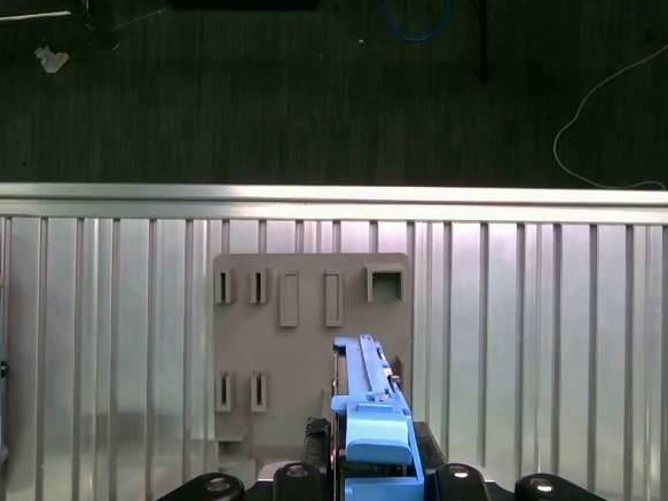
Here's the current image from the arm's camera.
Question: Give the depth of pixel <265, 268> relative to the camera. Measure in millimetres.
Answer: 467 mm

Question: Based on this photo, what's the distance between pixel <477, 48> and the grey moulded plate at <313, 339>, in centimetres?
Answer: 116.5 cm

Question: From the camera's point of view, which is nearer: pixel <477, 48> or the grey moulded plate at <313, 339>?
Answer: the grey moulded plate at <313, 339>

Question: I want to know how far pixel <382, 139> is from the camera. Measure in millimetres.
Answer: 1310 mm

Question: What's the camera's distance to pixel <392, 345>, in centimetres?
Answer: 47.6 cm

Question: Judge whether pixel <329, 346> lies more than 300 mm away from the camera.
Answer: yep

